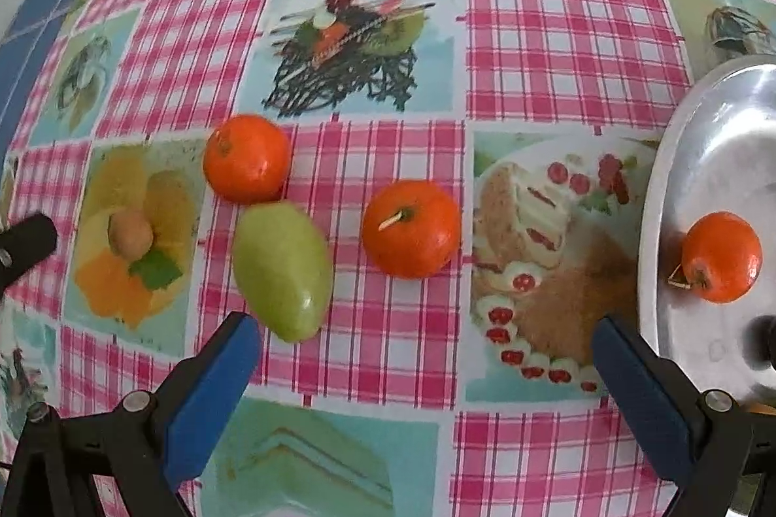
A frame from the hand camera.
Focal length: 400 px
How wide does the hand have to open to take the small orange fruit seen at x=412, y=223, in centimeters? Probably around 3.5 centimeters.
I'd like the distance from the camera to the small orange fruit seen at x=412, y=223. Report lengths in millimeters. 135 millimeters, roughly.
